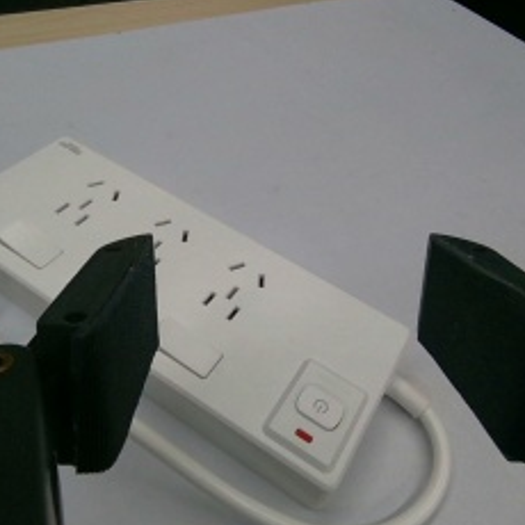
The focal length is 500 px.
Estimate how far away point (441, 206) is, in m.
0.32
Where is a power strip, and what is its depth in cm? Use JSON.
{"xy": [277, 361], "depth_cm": 20.3}
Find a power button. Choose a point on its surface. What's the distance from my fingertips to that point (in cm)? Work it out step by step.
Where the fingertips would meet: at (300, 300), depth ≈ 11.4 cm
Power button: at (320, 407), depth ≈ 19.0 cm
Ahead = object depth − fingertip depth = 19.0 − 11.4 = 7.6 cm
Right of the fingertips ≈ 1.4 cm
Down from the fingertips ≈ 4.6 cm
Total distance = √(ahead² + right² + down²) = √(7.6² + 1.4² + 4.6²) = 9.0 cm
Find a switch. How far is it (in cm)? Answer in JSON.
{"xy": [21, 238], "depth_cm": 22.5}
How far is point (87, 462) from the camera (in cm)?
7.9
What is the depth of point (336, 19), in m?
0.48
